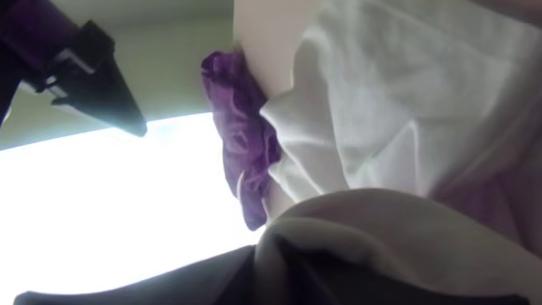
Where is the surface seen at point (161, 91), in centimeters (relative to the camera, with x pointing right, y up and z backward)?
(-40.3, 22.9, -117.0)

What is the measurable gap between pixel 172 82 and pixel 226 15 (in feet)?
2.35

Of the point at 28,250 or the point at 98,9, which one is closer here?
the point at 28,250

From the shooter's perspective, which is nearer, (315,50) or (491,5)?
(491,5)

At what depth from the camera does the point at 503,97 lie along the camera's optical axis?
0.386 ft

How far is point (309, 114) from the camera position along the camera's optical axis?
208mm

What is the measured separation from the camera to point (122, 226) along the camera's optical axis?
2.424ft

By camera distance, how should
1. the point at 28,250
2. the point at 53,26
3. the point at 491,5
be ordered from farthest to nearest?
1. the point at 28,250
2. the point at 53,26
3. the point at 491,5

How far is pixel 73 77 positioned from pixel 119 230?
0.65 meters

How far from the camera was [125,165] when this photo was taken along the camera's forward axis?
88.0 centimetres

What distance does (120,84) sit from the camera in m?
0.21

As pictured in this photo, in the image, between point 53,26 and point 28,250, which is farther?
point 28,250

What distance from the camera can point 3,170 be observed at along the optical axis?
80.4cm

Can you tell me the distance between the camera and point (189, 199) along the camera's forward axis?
816 mm

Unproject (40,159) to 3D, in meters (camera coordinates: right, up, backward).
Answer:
(-0.718, -0.015, -0.855)

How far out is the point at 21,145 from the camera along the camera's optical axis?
0.88 metres

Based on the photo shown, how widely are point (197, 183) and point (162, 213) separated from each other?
0.412 feet

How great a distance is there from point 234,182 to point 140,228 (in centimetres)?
35.4

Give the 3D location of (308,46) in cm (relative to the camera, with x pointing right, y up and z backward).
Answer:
(2.5, 7.2, -21.7)

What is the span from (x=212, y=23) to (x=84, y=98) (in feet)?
5.41

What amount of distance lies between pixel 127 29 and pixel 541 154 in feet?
5.96

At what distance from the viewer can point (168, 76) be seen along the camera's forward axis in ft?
4.10

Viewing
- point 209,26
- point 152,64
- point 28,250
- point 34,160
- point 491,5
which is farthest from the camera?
point 209,26
